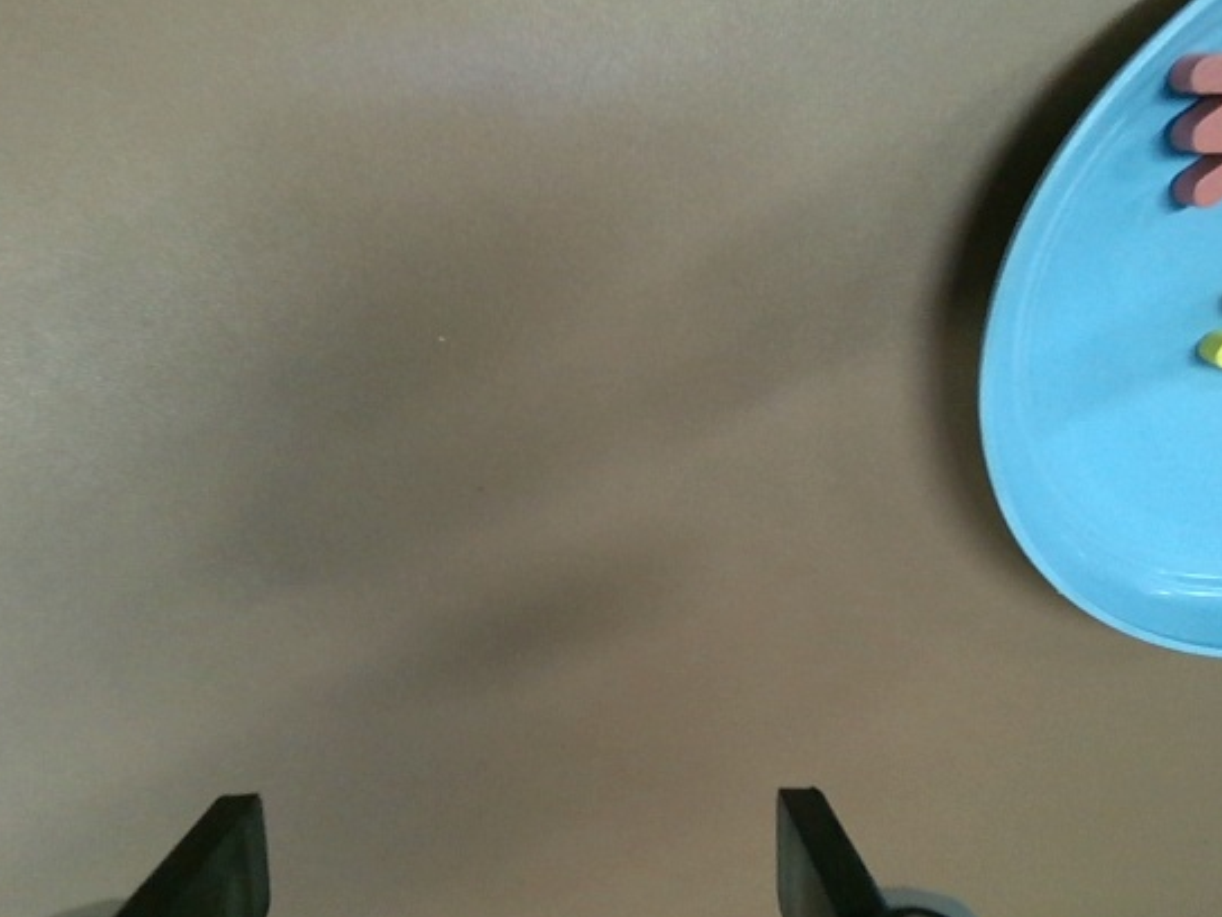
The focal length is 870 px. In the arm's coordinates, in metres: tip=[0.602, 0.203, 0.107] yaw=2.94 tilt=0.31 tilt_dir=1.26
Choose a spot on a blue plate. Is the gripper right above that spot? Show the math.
Blue plate: at (1142, 460)
Where the gripper would land: (553, 534)
Error right in the image ≈ 0.169 m
Error up in the image ≈ 0.026 m
Image right, in the arm's axes = (cos(yaw), sin(yaw)) = (cos(2.94), sin(2.94)) = (-0.980, 0.200)
Image up, in the arm's axes = (-sin(yaw), cos(yaw)) = (-0.200, -0.980)
Move = error right · image right + error up · image up = 0.169 · (-0.980, 0.200) + 0.026 · (-0.200, -0.980) = (-0.171, 0.008) m
Goal = tip + move = (0.602, 0.203) + (-0.171, 0.008) = (0.431, 0.211) m
Distance to move = √((-0.171)² + 0.008²) = 0.171 m
Lined up (within 0.02 m)? 0.171 ≥ 0.02, so no
